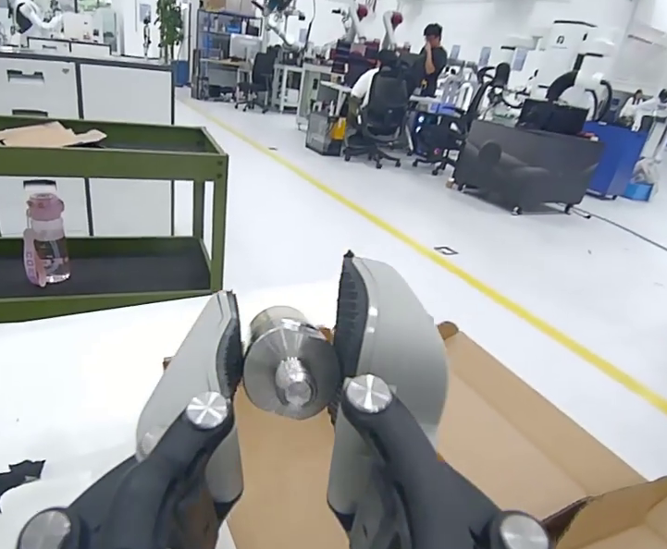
deeper of the spot at (477, 9) and the spot at (618, 504): The spot at (477, 9).
the spot at (618, 504) ↔ the spot at (477, 9) distance: 6.70m.
the spot at (398, 154) camera range: 4.60m.
